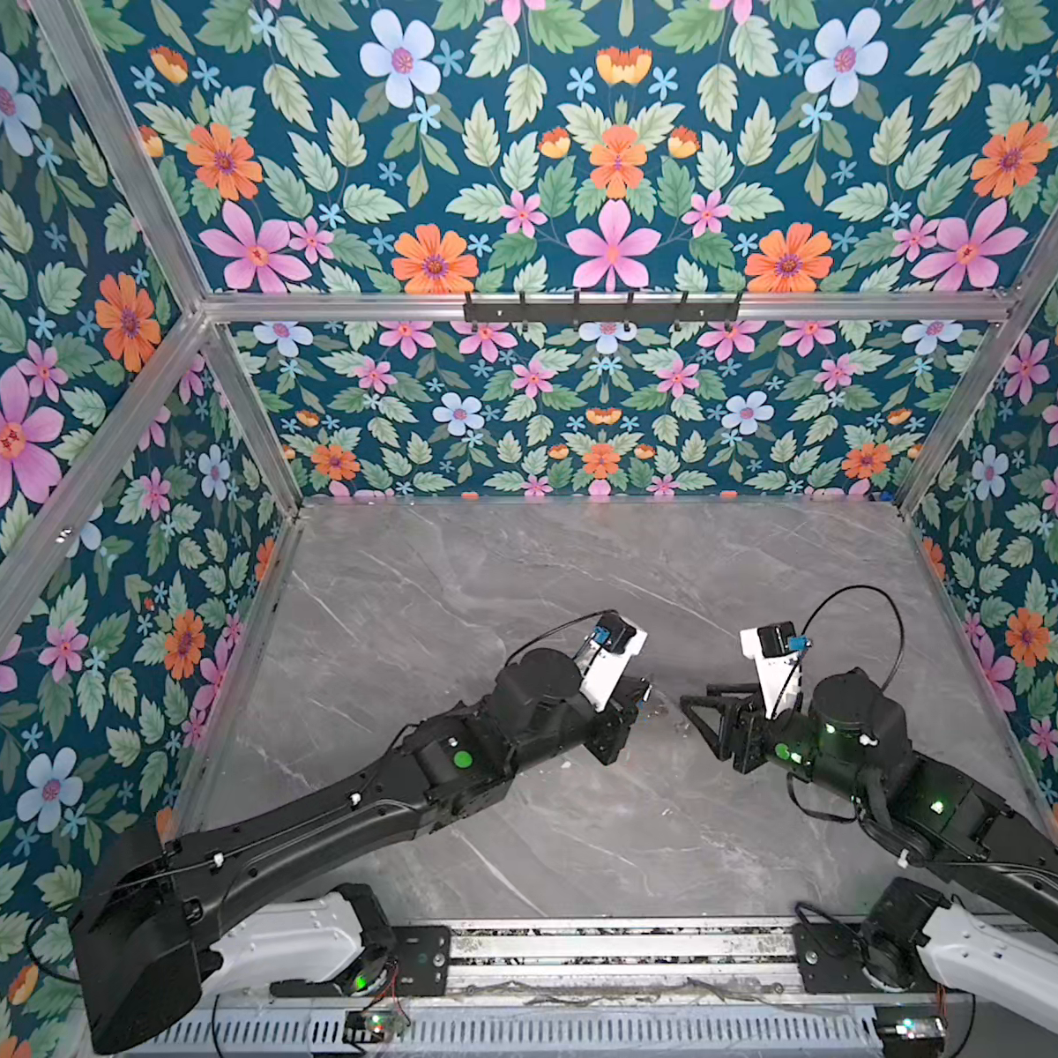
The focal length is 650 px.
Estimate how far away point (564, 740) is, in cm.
61.7
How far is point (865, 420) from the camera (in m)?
1.139
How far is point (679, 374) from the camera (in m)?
1.069
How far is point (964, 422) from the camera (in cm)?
109.4
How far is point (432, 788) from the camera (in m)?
0.520
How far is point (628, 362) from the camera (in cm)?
104.7
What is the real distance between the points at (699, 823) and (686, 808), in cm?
2.5
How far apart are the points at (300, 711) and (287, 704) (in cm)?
2.5
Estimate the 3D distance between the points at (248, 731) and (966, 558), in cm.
119.2
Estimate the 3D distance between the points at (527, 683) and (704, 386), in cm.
72.0
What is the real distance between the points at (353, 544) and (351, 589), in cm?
10.8
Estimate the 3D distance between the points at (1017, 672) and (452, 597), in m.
0.894
